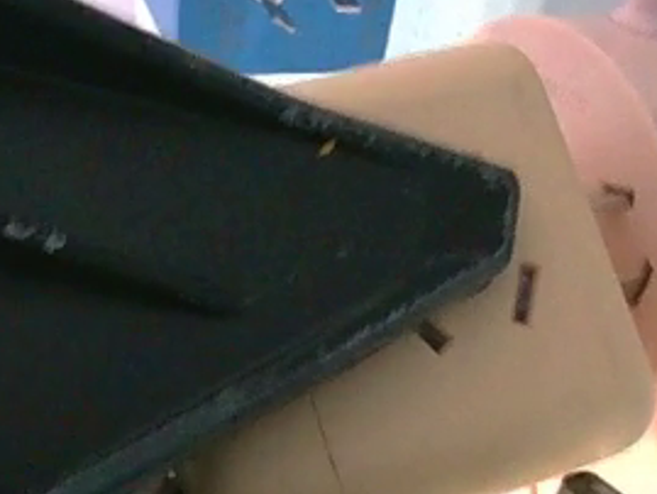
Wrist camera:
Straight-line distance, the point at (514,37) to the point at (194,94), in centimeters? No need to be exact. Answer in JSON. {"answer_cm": 8}
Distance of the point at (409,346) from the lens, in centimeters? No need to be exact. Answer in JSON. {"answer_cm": 12}
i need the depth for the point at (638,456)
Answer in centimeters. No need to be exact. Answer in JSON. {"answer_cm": 15}
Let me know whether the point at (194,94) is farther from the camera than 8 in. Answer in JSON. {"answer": false}
